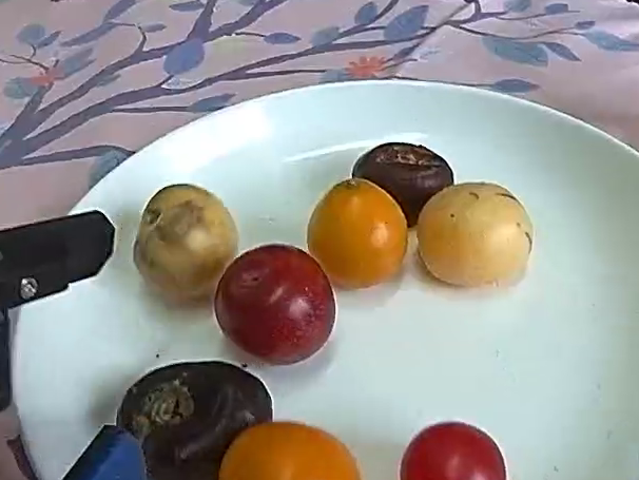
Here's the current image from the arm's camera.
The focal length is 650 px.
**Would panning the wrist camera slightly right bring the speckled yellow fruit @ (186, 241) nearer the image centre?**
no

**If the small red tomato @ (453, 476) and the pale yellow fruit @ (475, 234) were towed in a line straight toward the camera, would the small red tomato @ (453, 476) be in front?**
yes

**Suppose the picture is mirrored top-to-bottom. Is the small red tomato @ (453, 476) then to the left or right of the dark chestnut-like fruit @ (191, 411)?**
right

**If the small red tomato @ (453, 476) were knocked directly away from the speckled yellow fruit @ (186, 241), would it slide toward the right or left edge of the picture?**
right

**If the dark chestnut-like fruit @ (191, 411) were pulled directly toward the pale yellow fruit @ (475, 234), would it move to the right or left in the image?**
right

